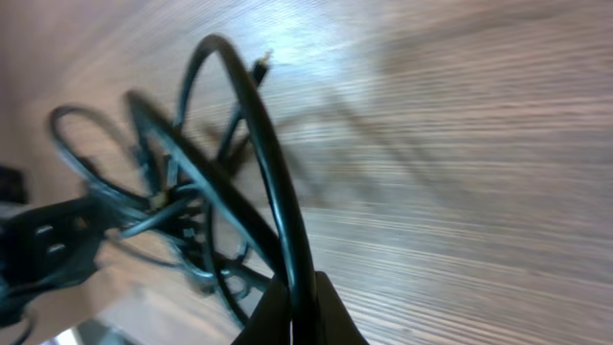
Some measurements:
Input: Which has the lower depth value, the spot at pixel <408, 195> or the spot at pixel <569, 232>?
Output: spot at pixel <569, 232>
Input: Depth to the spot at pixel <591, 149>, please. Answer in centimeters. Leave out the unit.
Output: 14.6
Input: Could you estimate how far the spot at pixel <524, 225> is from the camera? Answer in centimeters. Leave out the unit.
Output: 17.2
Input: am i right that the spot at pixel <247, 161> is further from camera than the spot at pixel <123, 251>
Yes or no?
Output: No
